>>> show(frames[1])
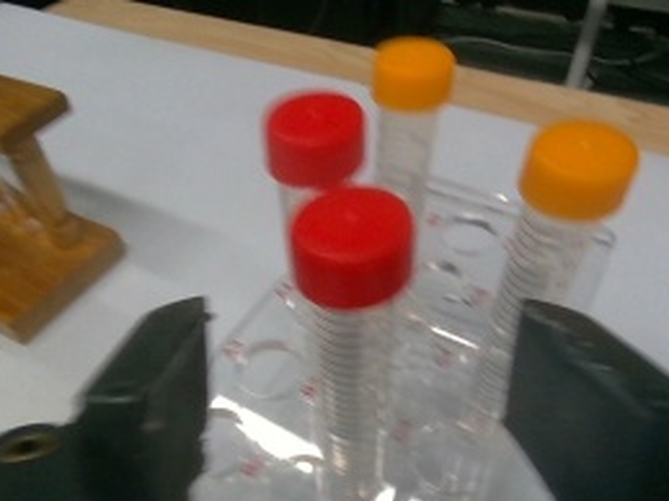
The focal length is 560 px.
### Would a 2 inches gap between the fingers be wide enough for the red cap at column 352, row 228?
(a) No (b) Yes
b

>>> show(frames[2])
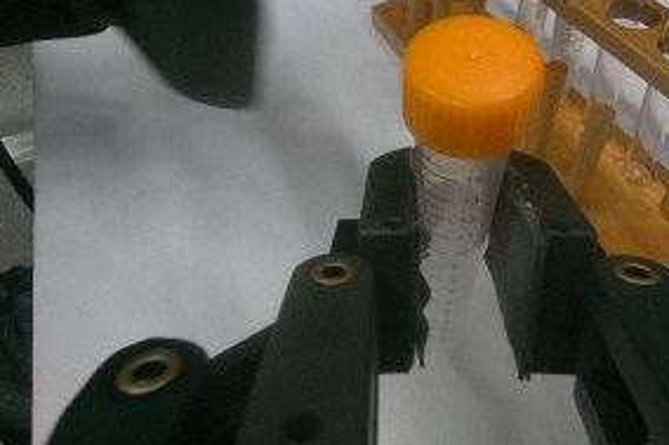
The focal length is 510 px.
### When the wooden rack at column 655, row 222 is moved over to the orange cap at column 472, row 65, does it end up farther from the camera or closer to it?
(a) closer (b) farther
a

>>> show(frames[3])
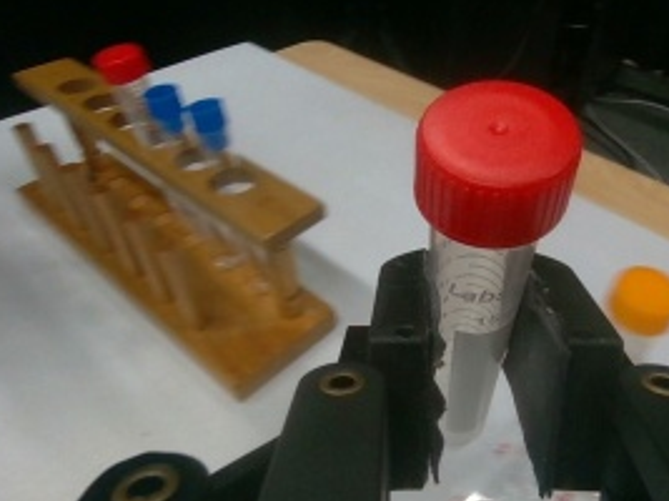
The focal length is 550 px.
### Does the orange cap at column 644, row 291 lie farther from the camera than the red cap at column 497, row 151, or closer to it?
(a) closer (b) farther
b

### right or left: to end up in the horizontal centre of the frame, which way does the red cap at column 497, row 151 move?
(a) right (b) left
b

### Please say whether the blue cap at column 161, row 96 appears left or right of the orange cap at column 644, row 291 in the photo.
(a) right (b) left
b

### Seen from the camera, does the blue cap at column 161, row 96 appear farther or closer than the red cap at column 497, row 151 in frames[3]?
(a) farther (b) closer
a

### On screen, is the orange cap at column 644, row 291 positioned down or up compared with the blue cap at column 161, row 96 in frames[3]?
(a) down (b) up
a

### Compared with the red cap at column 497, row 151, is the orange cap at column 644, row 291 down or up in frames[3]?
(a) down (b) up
a

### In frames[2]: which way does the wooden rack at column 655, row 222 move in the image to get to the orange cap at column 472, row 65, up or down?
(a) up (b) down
a

